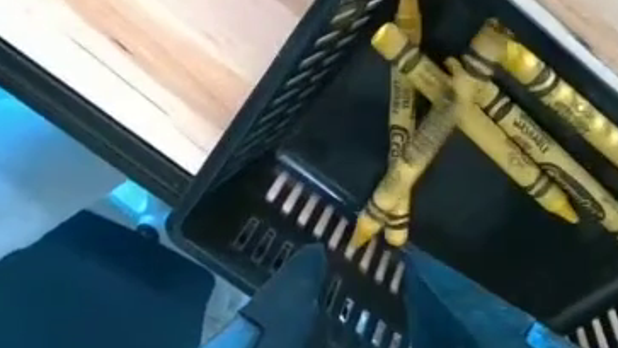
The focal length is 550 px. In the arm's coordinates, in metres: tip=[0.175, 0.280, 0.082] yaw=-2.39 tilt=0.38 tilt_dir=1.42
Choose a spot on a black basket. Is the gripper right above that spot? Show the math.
Black basket: at (487, 195)
Spot straight below the gripper: (436, 105)
Offset right in the picture ≈ 0.020 m
Offset up in the picture ≈ -0.037 m
Picture right, in the arm's axes = (cos(yaw), sin(yaw)) = (cos(-2.39), sin(-2.39)) = (-0.731, -0.683)
Picture up, in the arm's axes = (-sin(yaw), cos(yaw)) = (0.683, -0.731)
Move = offset right × picture right + offset up × picture up = 0.020 × (-0.731, -0.683) + (-0.037) × (0.683, -0.731) = (-0.040, 0.013) m
New position = tip + move = (0.175, 0.280) + (-0.040, 0.013) = (0.135, 0.293) m
Length of the move = √((-0.040)² + 0.013²) = 0.042 m
Lined up (within 0.02 m)? 0.042 ≥ 0.02, so no
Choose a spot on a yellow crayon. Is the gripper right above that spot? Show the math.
Yellow crayon: at (394, 127)
Spot straight below the gripper: (436, 105)
Offset right in the picture ≈ -0.012 m
Offset up in the picture ≈ -0.010 m
Picture right, in the arm's axes = (cos(yaw), sin(yaw)) = (cos(-2.39), sin(-2.39)) = (-0.731, -0.683)
Picture up, in the arm's axes = (-sin(yaw), cos(yaw)) = (0.683, -0.731)
Move = offset right × picture right + offset up × picture up = -0.012 × (-0.731, -0.683) + (-0.010) × (0.683, -0.731) = (0.002, 0.016) m
New position = tip + move = (0.175, 0.280) + (0.002, 0.016) = (0.177, 0.296) m
Length of the move = √(0.002² + 0.016²) = 0.016 m
Lined up (within 0.02 m)? 0.016 < 0.02, so yes
